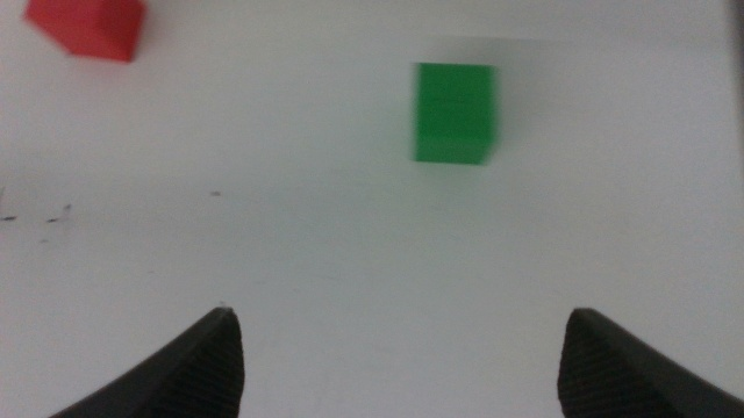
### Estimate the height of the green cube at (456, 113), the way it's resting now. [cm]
4.5 cm

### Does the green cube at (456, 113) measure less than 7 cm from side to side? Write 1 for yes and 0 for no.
1

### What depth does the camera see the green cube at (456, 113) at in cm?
32.5 cm

